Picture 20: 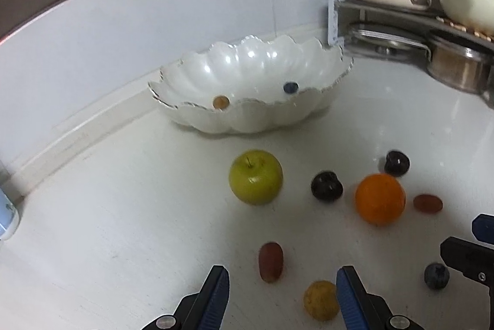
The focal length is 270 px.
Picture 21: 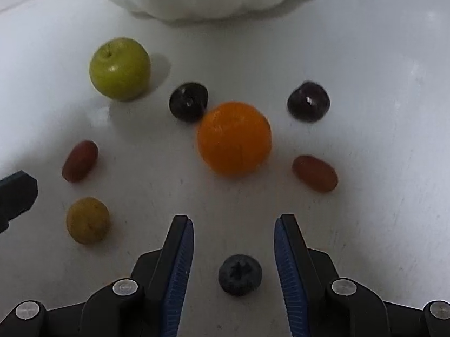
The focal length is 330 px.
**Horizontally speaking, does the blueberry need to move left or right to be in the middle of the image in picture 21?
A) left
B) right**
A) left

